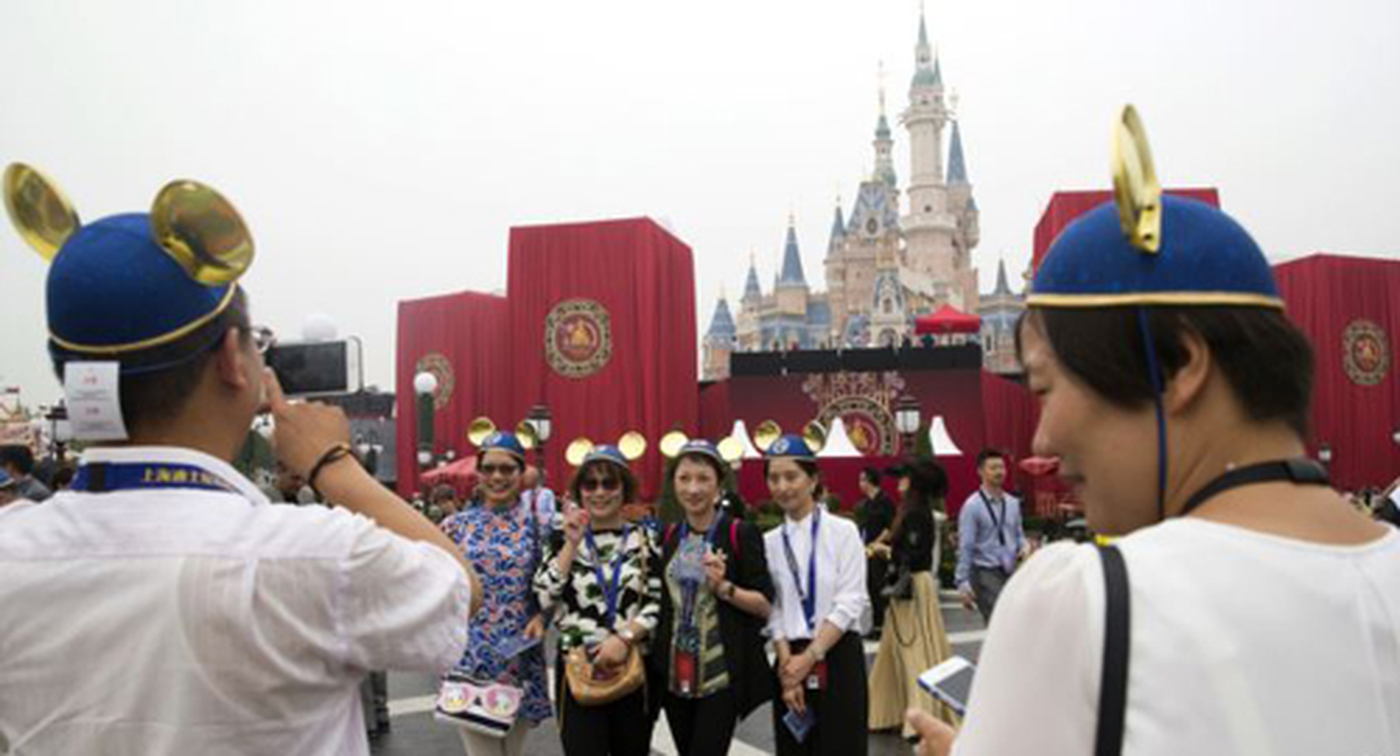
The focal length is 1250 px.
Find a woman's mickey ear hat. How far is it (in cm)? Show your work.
Pixel: (1152, 247)
Opposite edges: (1059, 236), (1267, 261)
Apparent size = sqrt((1267 - 1059)^2 + (261 - 236)^2) = 209 px
Physical size ≈ 17.6 cm
Distance = focal length * physical size / apparent size = 1250 * 17.6 / 209 = 105.3 cm
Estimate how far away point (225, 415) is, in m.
1.270
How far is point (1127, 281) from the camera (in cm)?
104.5
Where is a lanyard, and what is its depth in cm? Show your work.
Pixel: (147, 477)
Opposite edges: (74, 477), (236, 488)
Apparent size = sqrt((236 - 74)^2 + (488 - 477)^2) = 162 px
Physical size ≈ 16.0 cm
Distance = focal length * physical size / apparent size = 1250 * 16.0 / 162 = 123.5 cm
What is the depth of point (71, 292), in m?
1.219
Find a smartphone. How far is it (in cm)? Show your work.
Pixel: (317, 368)
Opposite edges: (267, 362), (359, 368)
Apparent size = sqrt((359 - 267)^2 + (368 - 362)^2) = 92 px
Physical size ≈ 10.3 cm
Distance = focal length * physical size / apparent size = 1250 * 10.3 / 92 = 139.9 cm
